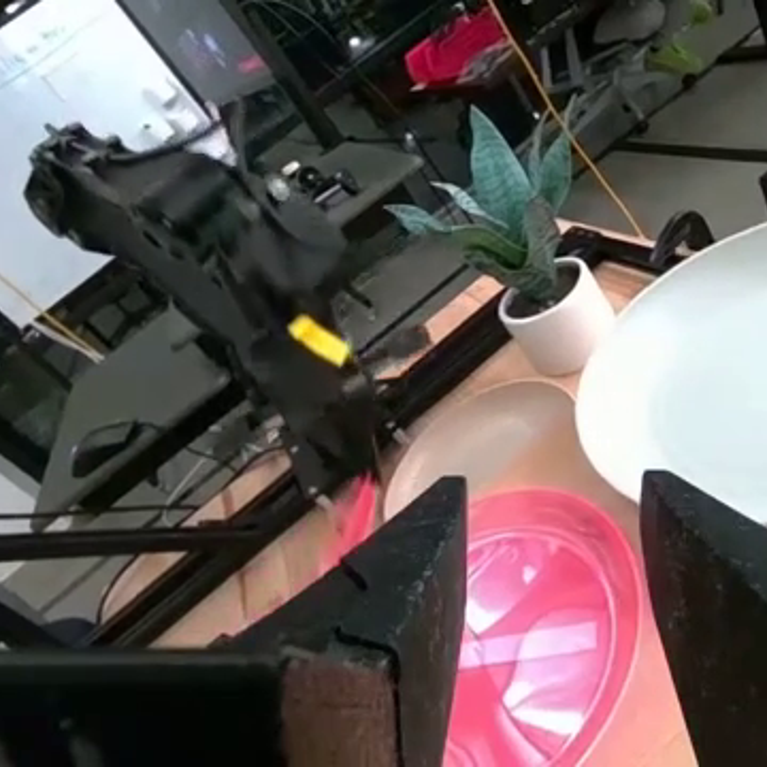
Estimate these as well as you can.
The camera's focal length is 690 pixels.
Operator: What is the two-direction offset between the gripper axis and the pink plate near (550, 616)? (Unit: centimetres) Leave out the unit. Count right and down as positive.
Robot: (1.6, 14.3)
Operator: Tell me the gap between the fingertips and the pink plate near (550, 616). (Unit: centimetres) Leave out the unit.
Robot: 20.6
